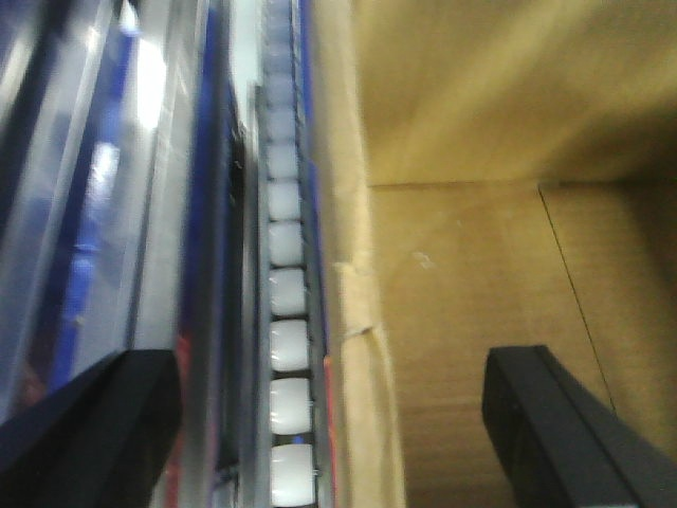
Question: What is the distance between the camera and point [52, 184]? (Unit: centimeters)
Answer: about 34.6 centimeters

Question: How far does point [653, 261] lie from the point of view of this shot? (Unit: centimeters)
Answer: about 35.2 centimeters

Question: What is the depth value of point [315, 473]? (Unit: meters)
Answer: about 0.302 meters

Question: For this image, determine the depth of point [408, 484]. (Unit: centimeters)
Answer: about 29.0 centimeters

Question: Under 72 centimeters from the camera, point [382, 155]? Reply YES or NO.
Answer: YES

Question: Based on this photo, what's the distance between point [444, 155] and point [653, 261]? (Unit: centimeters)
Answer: about 15.7 centimeters

